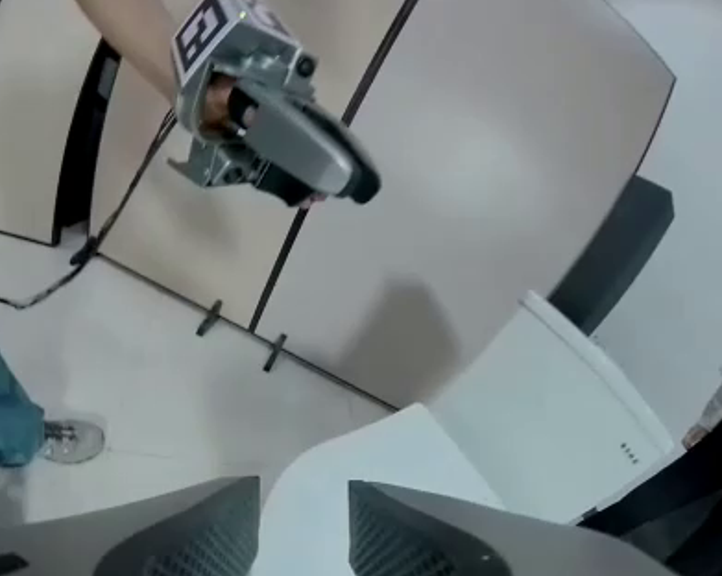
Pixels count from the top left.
- Compute the depth of the spot at <224, 303> in camera coordinates. Tell me briefly.
- The scene depth at the spot at <224, 303> is 40.7 inches.
- Which one is more in the foreground, the spot at <200, 451> or the spot at <475, 312>? Use a full sentence.
- Between the spot at <200, 451> and the spot at <475, 312>, the one more in the foreground is the spot at <200, 451>.
- Does the spot at <512, 235> sit beyond the 80 inches mark from the camera?
- no
- Need to know the nearer one: the spot at <240, 290> or the spot at <213, 115>. Use a full sentence.
- Out of the spot at <240, 290> and the spot at <213, 115>, closest to the camera is the spot at <213, 115>.
- Based on this photo, what's the distance between the spot at <163, 163> and the spot at <200, 451>? Use a full sentence.
- In the real scene, the spot at <163, 163> and the spot at <200, 451> are separated by 39.0 inches, point to point.
- Is the separation between the spot at <163, 163> and the camera under 80 inches?
- yes
- how far the spot at <240, 290> from the spot at <512, 235>
Use a full sentence.
- The 3D distance between the spot at <240, 290> and the spot at <512, 235> comes to 38.6 inches.
- How distant is the spot at <475, 312> from the spot at <224, 303>? Use a full sentence.
- In the real scene, the spot at <224, 303> and the spot at <475, 312> are separated by 37.9 inches, point to point.
